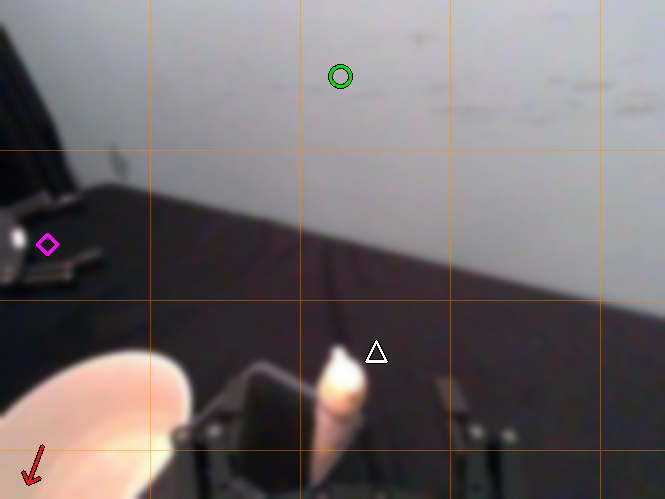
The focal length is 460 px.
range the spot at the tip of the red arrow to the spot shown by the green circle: 40.3cm
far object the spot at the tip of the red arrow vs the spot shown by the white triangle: the spot shown by the white triangle
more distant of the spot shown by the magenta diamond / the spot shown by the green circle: the spot shown by the magenta diamond
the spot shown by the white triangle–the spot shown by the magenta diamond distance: 55.9cm
